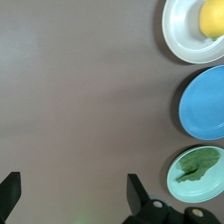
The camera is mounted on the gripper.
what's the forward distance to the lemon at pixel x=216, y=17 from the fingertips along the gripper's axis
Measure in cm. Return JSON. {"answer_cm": 21.3}
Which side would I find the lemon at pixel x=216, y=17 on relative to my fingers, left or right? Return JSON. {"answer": "right"}
